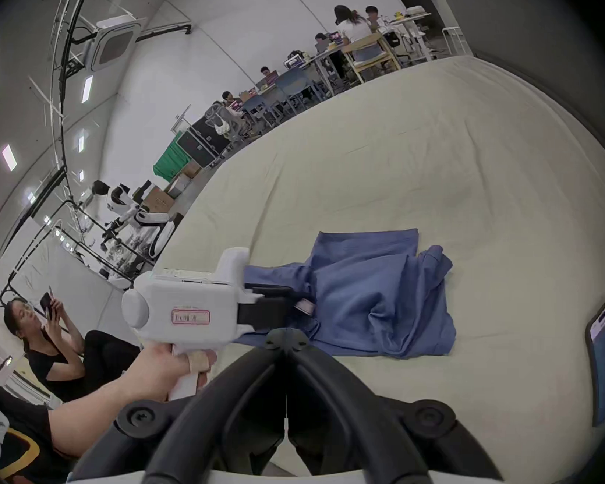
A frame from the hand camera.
Q: Point (350,173) and point (335,233): which one is nearer to the camera?
A: point (335,233)
B: point (350,173)
A: A
Q: How far does point (149,200) lie from the point of view of this shot?
A: 84 centimetres
B: 295 centimetres
C: 554 centimetres
D: 157 centimetres
A: C
Q: Can you tell me which is farther away, point (258,198) or point (327,236)?
A: point (327,236)
B: point (258,198)
A: B
Q: Need the camera-distance difference: point (310,74) minus point (399,149).
A: 507 centimetres
B: 240 centimetres
C: 54 centimetres
D: 113 centimetres
A: B
Q: Between point (335,233) and point (258,198), how far is it?
A: 60 centimetres
B: 26 centimetres
C: 90 centimetres
D: 40 centimetres
A: D
